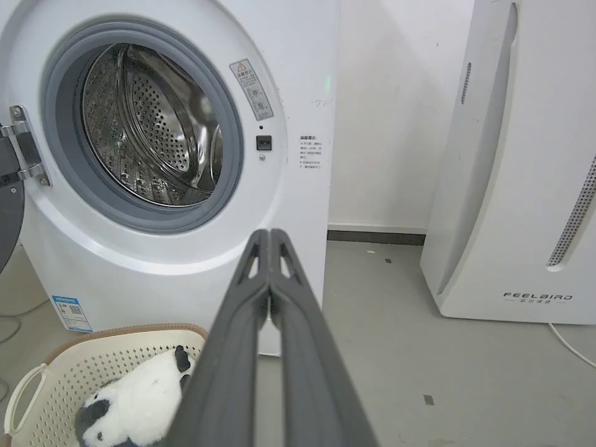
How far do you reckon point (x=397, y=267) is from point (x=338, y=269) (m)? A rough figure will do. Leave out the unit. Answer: 0.18
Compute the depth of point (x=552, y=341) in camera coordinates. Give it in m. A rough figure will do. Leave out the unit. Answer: 0.74
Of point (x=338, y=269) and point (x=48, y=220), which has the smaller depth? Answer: point (x=48, y=220)
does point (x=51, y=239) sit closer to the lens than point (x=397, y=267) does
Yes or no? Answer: Yes.
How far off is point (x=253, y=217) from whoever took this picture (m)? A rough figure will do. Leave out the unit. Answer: 0.50
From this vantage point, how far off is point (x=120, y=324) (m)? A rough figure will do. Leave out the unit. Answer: 0.64
